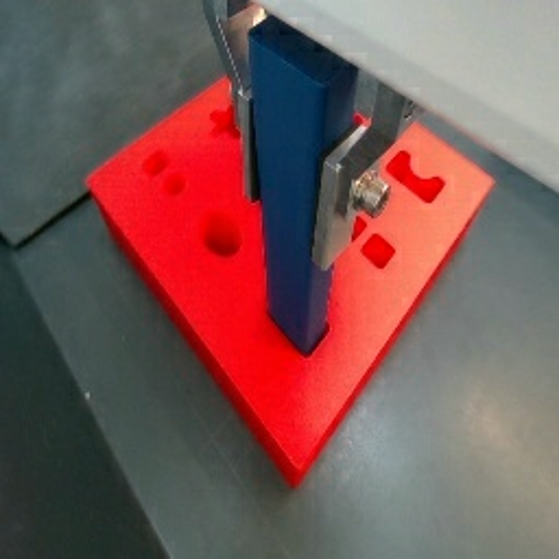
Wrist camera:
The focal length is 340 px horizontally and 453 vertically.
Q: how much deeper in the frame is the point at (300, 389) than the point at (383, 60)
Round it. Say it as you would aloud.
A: Twelve centimetres
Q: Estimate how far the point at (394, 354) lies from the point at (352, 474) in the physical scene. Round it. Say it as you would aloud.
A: Seven centimetres
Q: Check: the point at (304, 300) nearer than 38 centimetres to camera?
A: Yes
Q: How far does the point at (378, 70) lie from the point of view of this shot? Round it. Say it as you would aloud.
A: Seven centimetres
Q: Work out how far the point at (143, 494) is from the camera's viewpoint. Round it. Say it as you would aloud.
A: Twenty-one centimetres
